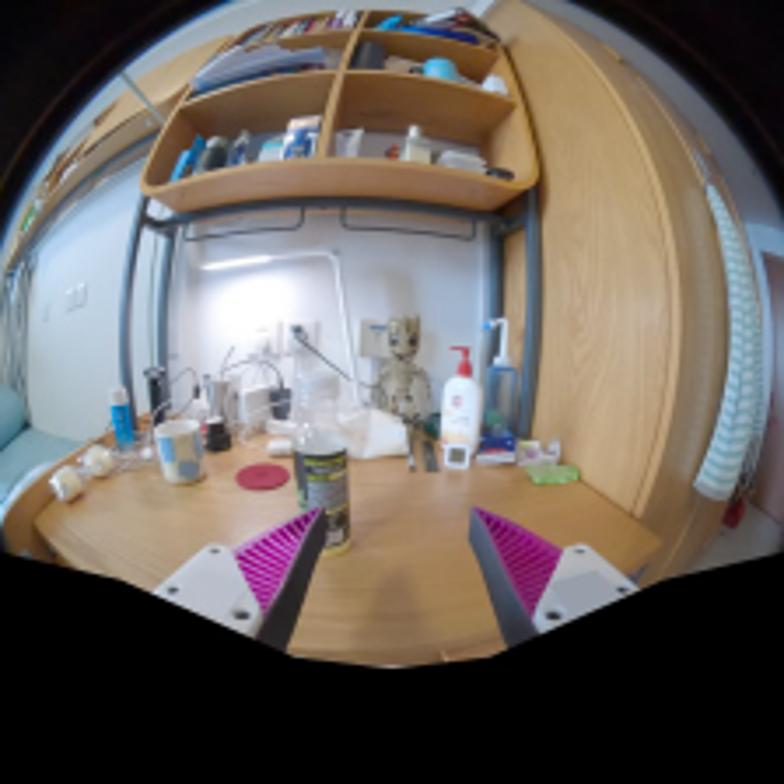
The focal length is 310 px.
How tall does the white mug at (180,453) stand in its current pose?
It's 84 mm tall.
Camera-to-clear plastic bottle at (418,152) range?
Maybe 443 mm.
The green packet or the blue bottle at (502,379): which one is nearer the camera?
Pretty sure it's the green packet.
